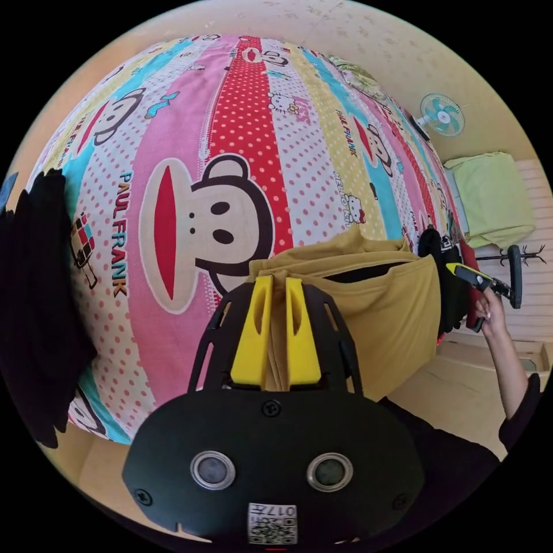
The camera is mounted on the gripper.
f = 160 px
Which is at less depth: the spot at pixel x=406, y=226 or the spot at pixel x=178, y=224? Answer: spot at pixel x=178, y=224
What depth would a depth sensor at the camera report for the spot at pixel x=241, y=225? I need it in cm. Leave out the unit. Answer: 20.2
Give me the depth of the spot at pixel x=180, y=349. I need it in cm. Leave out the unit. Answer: 17.3
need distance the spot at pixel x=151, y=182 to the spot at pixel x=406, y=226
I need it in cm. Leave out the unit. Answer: 56.5
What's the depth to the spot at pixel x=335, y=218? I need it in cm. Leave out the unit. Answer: 25.3
